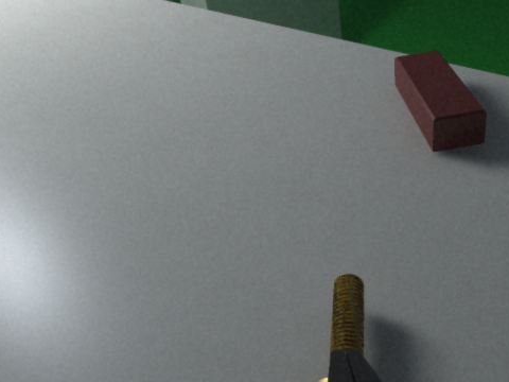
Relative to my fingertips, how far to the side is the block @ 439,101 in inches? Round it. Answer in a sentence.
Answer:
The TCP must translate sideways to align with the block @ 439,101, by 3 inches to the right.
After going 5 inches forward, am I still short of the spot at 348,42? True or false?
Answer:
true
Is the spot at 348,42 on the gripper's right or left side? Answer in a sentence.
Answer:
The lateral correction needed for the spot at 348,42 is to the right.
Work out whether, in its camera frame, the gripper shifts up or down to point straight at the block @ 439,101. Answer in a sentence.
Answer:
For pointing at the block @ 439,101, the required shift in the wrist image is up.
